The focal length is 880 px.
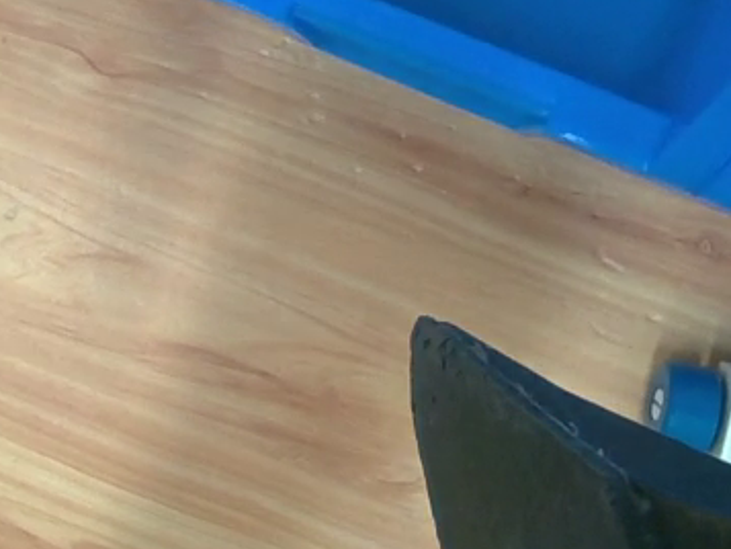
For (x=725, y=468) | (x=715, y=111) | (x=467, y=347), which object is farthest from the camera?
(x=715, y=111)

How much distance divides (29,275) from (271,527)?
12.6 centimetres

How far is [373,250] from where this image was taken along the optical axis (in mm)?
301

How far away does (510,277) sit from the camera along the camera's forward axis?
0.299 m

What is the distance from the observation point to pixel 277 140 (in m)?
0.300

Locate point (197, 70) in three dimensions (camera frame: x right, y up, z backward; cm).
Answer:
(-5.8, 7.1, -29.9)

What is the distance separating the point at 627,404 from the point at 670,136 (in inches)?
4.00

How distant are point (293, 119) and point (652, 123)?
113mm

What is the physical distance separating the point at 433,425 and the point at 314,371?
6.74 inches

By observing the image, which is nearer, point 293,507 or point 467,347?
point 467,347

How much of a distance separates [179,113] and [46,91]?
0.170 feet

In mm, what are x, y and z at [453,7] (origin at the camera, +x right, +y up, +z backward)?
(27, 85, -289)

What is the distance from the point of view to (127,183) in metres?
0.305

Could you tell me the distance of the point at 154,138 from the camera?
303 millimetres

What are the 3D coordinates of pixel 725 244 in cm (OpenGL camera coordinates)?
(10.5, 1.0, -29.3)

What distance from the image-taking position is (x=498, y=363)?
123 mm

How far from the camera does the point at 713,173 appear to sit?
0.231 meters

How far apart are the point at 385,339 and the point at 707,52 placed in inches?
5.00

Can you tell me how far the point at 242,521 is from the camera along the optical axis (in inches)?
12.39

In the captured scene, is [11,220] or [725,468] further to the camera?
[11,220]

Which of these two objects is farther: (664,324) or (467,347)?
(664,324)

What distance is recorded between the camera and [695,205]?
293 mm

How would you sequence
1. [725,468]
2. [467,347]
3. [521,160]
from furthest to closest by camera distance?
1. [521,160]
2. [467,347]
3. [725,468]
